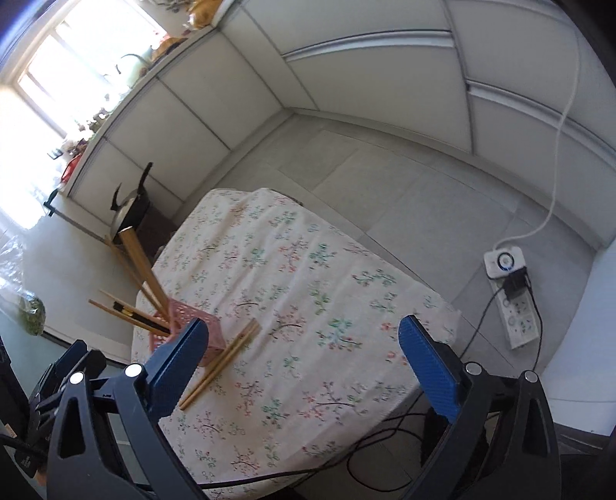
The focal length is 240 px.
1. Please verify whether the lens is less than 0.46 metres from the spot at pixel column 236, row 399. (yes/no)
yes
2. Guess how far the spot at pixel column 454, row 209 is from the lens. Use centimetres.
51.2 centimetres
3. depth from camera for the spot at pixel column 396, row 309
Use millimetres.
236 millimetres
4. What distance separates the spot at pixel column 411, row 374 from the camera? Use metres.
0.195 metres
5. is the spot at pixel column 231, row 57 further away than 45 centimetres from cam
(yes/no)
yes
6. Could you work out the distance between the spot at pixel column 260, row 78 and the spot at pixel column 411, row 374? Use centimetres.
141.1 centimetres
